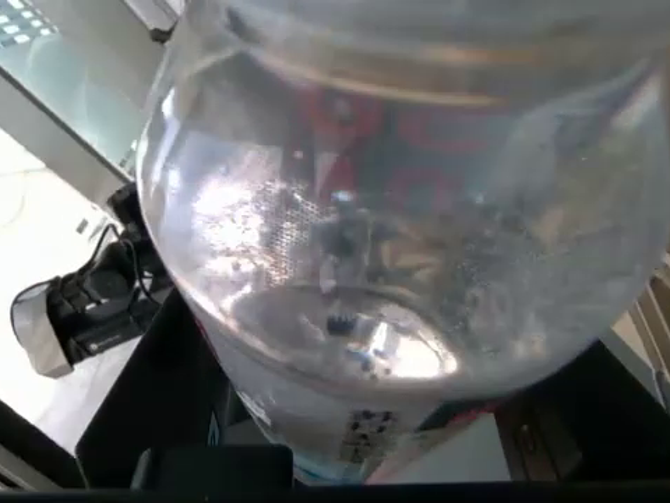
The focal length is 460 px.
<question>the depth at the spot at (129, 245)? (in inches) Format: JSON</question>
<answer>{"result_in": 24.9}</answer>
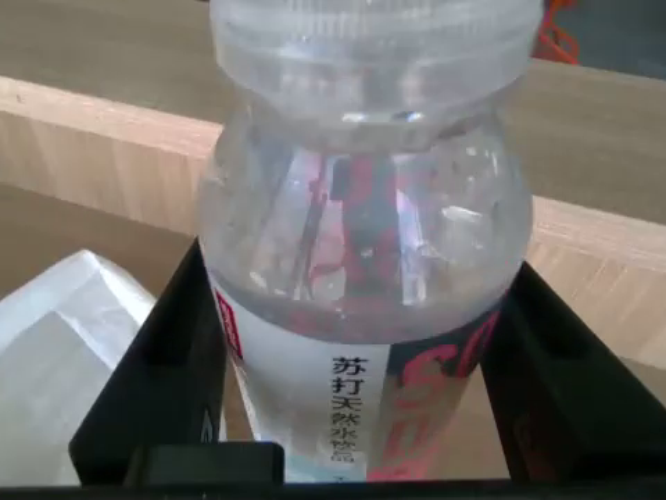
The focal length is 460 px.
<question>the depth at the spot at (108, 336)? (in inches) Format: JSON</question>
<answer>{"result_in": 13.2}</answer>
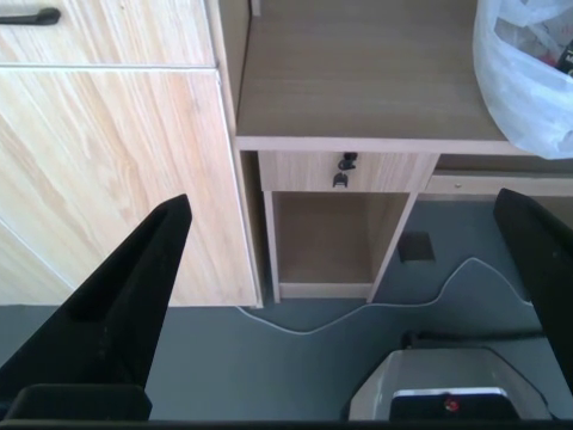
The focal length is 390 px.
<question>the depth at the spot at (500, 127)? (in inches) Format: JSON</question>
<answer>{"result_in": 23.3}</answer>
